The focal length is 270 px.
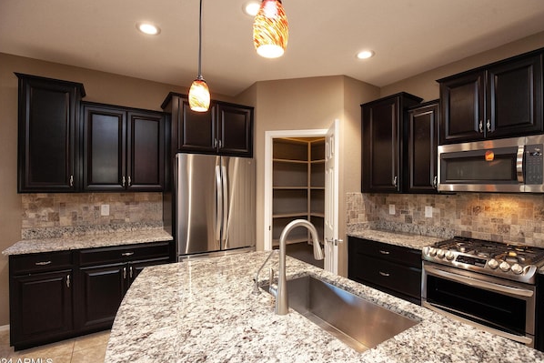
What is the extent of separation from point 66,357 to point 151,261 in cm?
98

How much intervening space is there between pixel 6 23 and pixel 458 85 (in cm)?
387

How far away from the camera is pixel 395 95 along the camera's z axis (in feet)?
9.89

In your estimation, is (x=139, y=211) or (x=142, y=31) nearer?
(x=142, y=31)

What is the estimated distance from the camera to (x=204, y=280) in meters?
1.53

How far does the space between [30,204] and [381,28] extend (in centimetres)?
376

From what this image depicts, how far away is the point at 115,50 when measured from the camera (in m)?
2.72

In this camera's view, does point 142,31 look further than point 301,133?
No

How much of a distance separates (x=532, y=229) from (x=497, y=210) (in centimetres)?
29

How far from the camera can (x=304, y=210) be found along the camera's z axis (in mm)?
4780

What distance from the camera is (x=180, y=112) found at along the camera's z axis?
3070 mm

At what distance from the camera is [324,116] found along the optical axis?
329 centimetres

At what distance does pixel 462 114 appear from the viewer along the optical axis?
8.05 ft

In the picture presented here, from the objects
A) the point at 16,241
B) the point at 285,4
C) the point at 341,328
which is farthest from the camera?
the point at 16,241

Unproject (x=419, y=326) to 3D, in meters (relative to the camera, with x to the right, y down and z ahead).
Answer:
(0.57, 0.55, 1.03)

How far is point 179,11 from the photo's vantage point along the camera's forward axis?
2106 millimetres

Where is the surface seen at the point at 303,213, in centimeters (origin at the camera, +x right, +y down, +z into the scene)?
(54, 54, 462)

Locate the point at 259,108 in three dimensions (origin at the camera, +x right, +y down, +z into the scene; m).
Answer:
(-0.15, -0.90, 3.41)

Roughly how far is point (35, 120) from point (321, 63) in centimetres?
284

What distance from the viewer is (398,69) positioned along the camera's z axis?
3083 millimetres

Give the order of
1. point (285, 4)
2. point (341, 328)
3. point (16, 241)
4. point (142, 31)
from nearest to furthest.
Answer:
1. point (341, 328)
2. point (285, 4)
3. point (142, 31)
4. point (16, 241)

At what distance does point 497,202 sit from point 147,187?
11.7 feet
